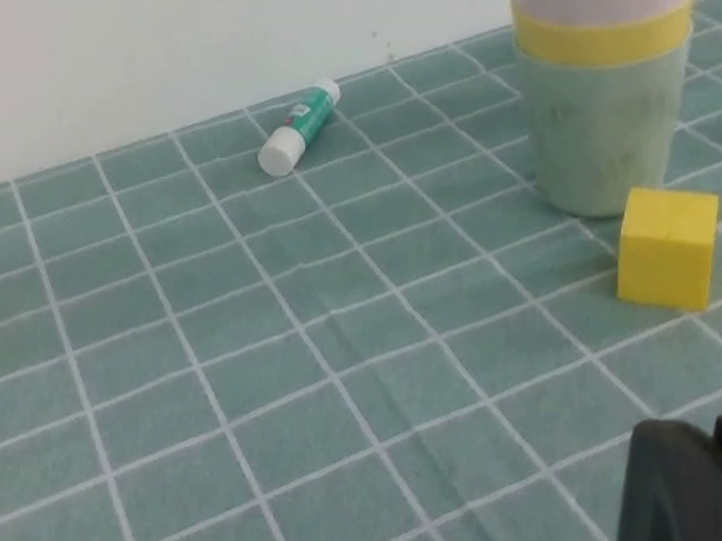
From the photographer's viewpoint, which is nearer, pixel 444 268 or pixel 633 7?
pixel 633 7

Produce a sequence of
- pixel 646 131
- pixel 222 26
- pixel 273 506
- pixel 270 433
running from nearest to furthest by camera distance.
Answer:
1. pixel 273 506
2. pixel 270 433
3. pixel 646 131
4. pixel 222 26

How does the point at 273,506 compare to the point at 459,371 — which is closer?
the point at 273,506

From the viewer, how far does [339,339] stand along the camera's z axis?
42.8 centimetres

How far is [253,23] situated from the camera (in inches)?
23.21

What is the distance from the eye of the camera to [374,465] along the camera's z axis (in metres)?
0.369

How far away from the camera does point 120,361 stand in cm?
43.3

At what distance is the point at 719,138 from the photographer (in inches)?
20.57

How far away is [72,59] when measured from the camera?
55.3 cm

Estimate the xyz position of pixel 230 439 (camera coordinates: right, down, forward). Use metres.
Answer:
(-0.052, 0.067, 0.387)

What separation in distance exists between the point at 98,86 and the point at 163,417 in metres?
0.249

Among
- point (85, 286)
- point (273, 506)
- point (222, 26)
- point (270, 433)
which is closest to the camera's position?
point (273, 506)

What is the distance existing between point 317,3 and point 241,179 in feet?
0.440

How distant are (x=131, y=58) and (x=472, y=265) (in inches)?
9.82

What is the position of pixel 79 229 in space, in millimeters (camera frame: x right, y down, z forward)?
(-153, -23, 523)

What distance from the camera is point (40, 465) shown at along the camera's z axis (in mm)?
388

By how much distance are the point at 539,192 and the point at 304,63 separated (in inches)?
7.80

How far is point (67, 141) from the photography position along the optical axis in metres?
0.579

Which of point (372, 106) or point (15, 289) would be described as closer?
point (15, 289)

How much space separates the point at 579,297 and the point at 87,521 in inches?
8.84

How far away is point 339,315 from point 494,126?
18.0 cm

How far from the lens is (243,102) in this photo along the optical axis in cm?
61.5

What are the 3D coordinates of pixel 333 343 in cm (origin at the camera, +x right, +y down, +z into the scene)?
(-1.2, 3.2, 42.6)
